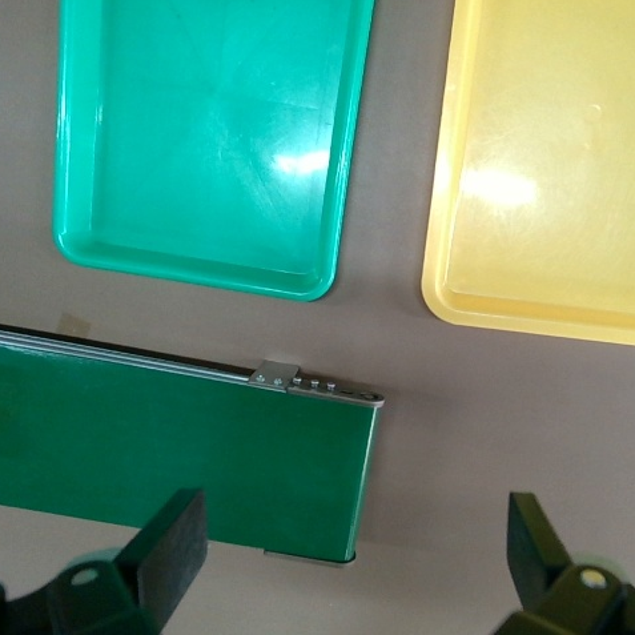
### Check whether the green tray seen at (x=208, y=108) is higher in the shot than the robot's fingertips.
yes

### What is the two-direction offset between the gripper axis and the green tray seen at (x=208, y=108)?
left by 6.0 inches / up by 8.3 inches

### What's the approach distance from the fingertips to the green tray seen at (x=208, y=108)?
12.5 inches

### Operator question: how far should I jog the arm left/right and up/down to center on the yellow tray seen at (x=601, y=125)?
right by 7.6 inches / up by 7.7 inches

